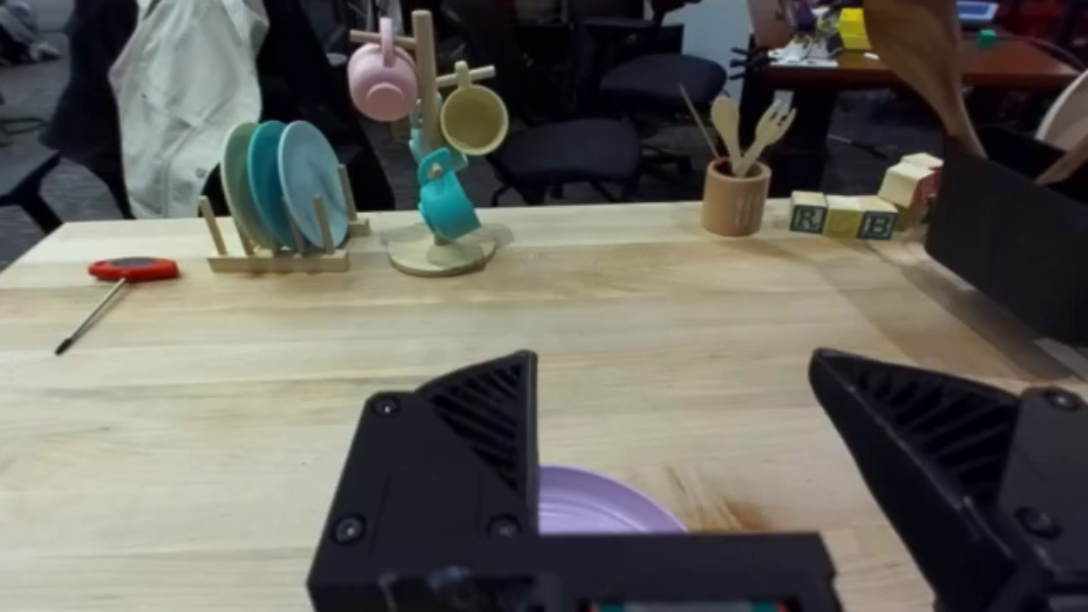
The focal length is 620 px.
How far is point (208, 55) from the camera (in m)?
1.13
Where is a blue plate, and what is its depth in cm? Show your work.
Position in the image: (266, 187)
Opposite edges: (264, 123), (275, 235)
Size in pixels = √((275 − 264)² + (235 − 123)²) = 113 px
Physical size ≈ 9.5 cm
Depth = focal length × physical size / size in pixels = 620 × 9.5 / 113 = 52.1 cm
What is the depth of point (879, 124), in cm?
334.6
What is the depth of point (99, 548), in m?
0.34
